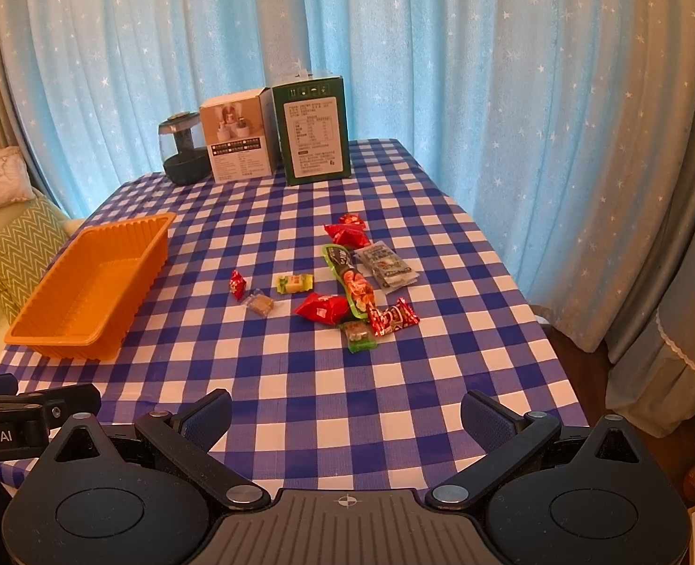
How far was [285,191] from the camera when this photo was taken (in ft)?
2.103

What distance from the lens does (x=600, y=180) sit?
34.23 inches

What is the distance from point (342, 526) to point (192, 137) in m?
0.873

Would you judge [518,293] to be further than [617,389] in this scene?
No

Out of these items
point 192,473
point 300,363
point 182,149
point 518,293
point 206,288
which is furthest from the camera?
point 182,149

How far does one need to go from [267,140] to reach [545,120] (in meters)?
0.712

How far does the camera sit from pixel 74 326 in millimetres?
410

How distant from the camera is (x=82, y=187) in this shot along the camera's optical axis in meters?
1.177

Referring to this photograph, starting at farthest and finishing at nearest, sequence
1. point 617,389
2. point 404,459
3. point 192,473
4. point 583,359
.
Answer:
point 583,359
point 617,389
point 404,459
point 192,473

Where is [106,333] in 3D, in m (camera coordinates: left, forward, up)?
(0.276, 0.332, -0.053)

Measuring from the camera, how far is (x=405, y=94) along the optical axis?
81.2cm

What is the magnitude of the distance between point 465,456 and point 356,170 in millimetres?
596

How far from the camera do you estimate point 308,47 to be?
74.3 cm

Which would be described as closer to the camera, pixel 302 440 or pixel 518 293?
pixel 302 440

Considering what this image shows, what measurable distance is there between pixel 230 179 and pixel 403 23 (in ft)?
1.846

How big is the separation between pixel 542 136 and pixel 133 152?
1306 mm

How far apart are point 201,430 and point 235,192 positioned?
653 mm

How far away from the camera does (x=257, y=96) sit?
622mm

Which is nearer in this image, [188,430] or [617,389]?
[188,430]

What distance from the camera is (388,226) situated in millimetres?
532

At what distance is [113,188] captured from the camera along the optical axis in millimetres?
1174

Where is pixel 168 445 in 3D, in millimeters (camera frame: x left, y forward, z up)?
(42, 67, -37)

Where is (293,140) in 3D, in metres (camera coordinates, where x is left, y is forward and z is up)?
(0.099, 0.615, 0.266)
